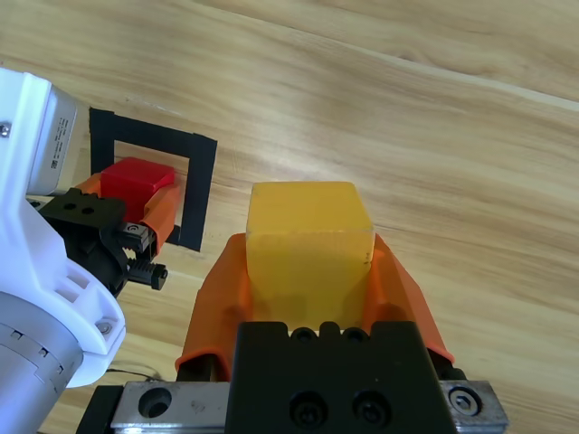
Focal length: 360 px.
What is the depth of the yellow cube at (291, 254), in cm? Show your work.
Actual size ~ 4.1 cm
Opposite edges: (246, 254), (372, 254)
Size in the image = 372 - 246 = 126 px
Distance from the camera = focal length * actual size / size in the image = 360 * 4.1 / 126 = 11.7 cm
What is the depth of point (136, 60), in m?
0.25
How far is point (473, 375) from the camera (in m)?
0.34
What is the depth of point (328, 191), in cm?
13.3
